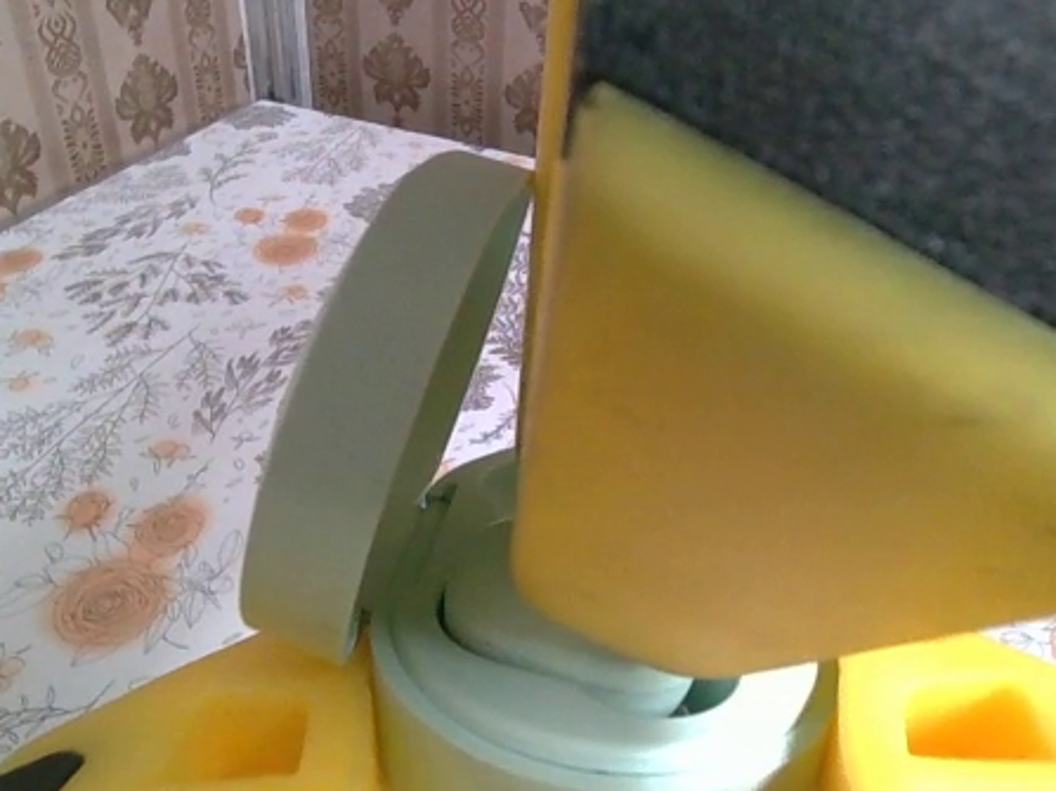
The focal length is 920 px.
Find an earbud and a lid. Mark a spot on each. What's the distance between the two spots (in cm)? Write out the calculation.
Earbud: pixel (487, 615), depth ~ 6.9 cm
Lid: pixel (372, 407), depth ~ 5.8 cm
Gap across the image ~ 1.8 cm
Depth gap = 6.9 - 5.8 = 1.1 cm
Straight-line distance = sqrt(gap across the image**2 + depth gap**2) = sqrt(1.8**2 + 1.1**2) = 2.1 cm
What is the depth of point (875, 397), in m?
0.04
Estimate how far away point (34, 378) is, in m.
0.47
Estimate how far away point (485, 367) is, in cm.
51.1
